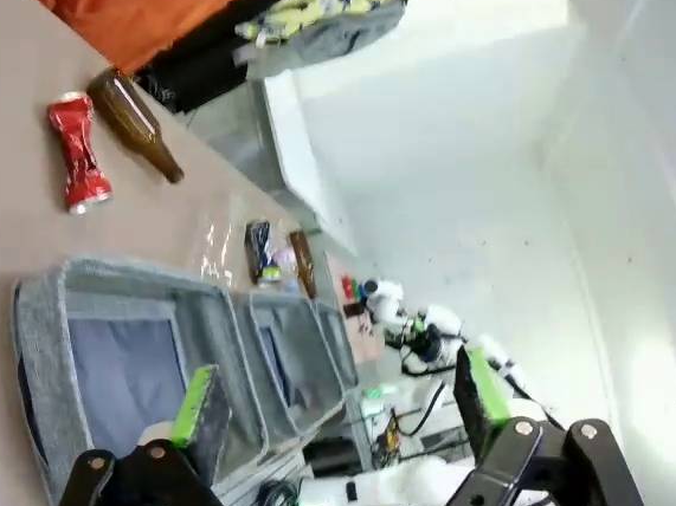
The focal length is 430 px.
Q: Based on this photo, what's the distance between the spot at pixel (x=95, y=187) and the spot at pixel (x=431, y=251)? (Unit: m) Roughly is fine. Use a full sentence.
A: The spot at pixel (x=95, y=187) and the spot at pixel (x=431, y=251) are 3.1m apart.
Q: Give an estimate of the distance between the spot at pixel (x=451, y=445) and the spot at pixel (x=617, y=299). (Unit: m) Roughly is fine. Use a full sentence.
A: The direct distance between the spot at pixel (x=451, y=445) and the spot at pixel (x=617, y=299) works out to 1.5m.
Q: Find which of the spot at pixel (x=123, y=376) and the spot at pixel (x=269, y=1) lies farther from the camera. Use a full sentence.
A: Between the spot at pixel (x=269, y=1) and the spot at pixel (x=123, y=376), the one that lies farther from the camera is the spot at pixel (x=269, y=1).
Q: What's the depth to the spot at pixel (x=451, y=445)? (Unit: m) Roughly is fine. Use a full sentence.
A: The spot at pixel (x=451, y=445) is at a depth of 2.3m.
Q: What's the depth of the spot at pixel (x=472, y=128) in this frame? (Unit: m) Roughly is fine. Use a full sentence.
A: The spot at pixel (x=472, y=128) has a depth from the camera of 3.0m.
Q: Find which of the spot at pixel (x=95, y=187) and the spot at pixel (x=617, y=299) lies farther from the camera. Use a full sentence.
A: Measured from the camera, the farther of the spot at pixel (x=95, y=187) and the spot at pixel (x=617, y=299) is the spot at pixel (x=617, y=299).
